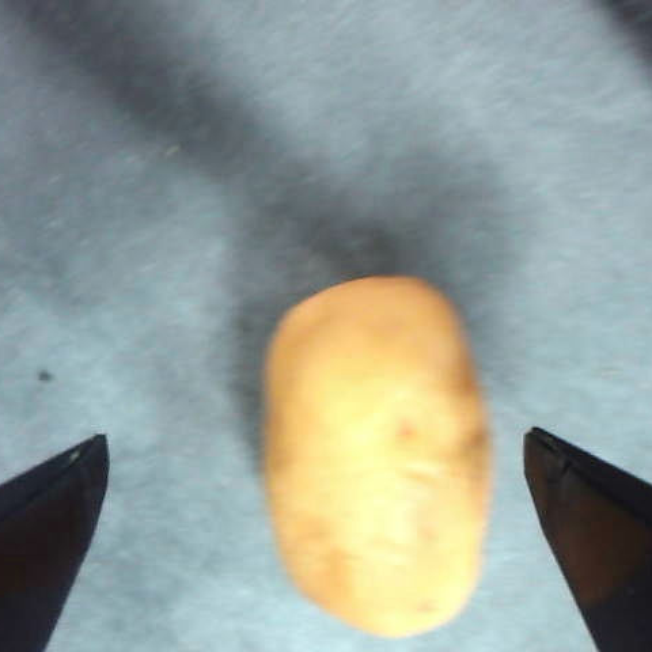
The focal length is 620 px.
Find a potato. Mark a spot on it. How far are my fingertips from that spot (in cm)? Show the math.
Where the fingertips would meet: at (318, 451), depth ≈ 13.3 cm
Potato: at (376, 438), depth ≈ 13.7 cm
Forward = object depth - fingertip depth = 13.7 - 13.3 = 0.4 cm
Right of the fingertips ≈ 1.3 cm
Down from the fingertips ≈ -0.2 cm
Straight-line distance = sqrt(forward^2 + right^2 + down^2) = sqrt(0.4^2 + 1.3^2 + (-0.2)^2) = 1.4 cm
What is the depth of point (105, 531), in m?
0.194
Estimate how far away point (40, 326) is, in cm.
18.6
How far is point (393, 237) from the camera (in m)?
0.185
